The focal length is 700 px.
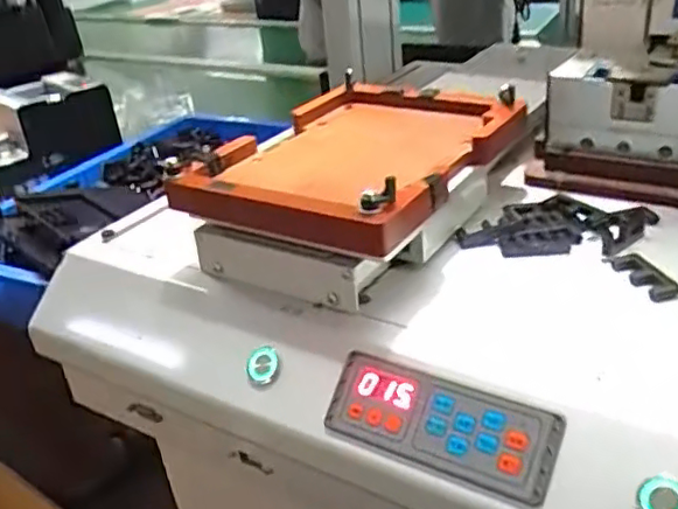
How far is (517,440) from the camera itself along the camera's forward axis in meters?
0.320

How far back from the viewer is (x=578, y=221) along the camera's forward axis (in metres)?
0.448

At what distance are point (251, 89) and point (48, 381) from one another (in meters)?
0.845

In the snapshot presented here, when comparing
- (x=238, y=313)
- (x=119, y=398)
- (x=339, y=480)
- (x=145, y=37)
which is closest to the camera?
(x=339, y=480)

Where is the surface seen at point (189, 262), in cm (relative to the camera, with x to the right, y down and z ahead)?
(-9.7, 0.5, 45.8)

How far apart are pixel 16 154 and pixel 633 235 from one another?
0.784 m

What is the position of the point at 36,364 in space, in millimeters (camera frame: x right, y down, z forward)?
(-512, 187, 1199)

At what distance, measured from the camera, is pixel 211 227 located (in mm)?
427

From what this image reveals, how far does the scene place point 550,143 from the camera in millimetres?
520

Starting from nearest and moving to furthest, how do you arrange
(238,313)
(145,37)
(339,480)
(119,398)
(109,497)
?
(339,480)
(238,313)
(119,398)
(109,497)
(145,37)

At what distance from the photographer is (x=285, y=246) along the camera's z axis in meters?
0.405

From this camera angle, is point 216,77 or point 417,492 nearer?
point 417,492

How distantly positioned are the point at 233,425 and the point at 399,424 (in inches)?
4.15

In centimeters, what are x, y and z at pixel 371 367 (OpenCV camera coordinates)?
(1.7, 5.9, 36.3)

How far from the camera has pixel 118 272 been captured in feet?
1.548

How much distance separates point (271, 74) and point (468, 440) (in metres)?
1.430

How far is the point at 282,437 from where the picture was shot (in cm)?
38.2

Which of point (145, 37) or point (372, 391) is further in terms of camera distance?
point (145, 37)

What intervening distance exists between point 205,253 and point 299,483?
0.498 ft

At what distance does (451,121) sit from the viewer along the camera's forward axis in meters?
0.507

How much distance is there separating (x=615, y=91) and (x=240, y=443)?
34.5 cm

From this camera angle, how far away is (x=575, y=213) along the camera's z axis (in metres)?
0.449
